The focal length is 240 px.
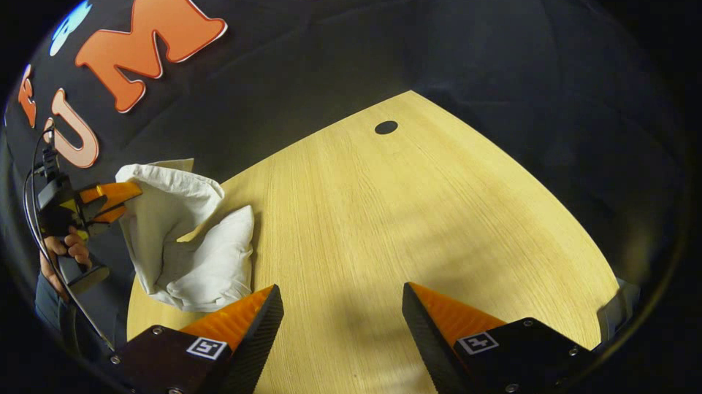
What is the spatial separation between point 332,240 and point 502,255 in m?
0.24

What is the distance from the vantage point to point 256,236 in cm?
42.2

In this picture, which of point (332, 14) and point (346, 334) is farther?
point (332, 14)

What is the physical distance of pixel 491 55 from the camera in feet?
1.19

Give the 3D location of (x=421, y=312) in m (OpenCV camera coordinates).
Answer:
(0.039, 0.070, 0.107)

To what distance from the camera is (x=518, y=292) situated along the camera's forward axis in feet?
0.61

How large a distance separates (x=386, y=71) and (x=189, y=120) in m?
0.49

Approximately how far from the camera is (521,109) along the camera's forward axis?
0.42 metres

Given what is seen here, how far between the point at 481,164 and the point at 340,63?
377mm

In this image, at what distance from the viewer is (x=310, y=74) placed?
1.464 feet

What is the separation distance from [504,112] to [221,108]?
0.69 m

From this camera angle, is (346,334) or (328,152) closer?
(346,334)

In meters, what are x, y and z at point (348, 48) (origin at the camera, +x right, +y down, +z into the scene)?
(0.001, -0.364, 0.413)

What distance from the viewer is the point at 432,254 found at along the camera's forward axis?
10.55 inches

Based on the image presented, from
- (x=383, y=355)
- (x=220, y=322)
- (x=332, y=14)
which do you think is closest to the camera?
(x=220, y=322)

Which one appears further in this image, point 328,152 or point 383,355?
point 328,152

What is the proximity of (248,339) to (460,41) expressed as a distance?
0.66 metres

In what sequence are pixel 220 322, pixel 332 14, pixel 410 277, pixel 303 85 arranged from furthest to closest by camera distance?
pixel 303 85 → pixel 332 14 → pixel 410 277 → pixel 220 322

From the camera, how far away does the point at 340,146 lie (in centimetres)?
50.1

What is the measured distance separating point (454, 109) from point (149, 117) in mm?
795

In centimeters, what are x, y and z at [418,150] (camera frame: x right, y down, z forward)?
(12.2, -9.2, 39.7)

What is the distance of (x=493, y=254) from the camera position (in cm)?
23.1

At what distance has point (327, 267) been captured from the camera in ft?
1.04
